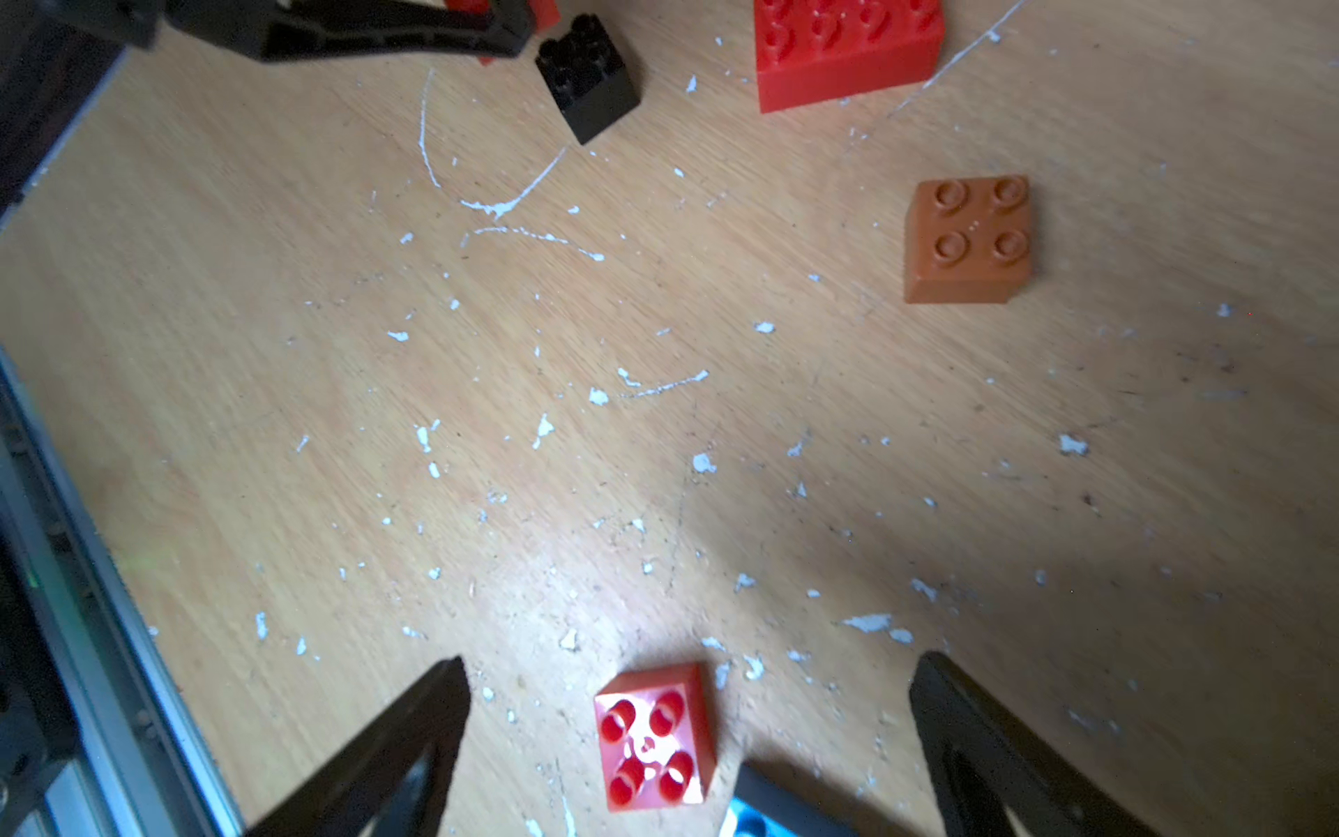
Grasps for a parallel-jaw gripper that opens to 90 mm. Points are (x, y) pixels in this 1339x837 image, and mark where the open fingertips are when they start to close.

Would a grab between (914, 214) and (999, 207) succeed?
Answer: No

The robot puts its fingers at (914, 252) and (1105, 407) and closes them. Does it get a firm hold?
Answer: No

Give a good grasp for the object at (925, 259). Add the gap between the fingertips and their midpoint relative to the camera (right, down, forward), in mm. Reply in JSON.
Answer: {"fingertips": [[871, 257], [1049, 246]], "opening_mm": 54, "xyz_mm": [94, -51, 158]}

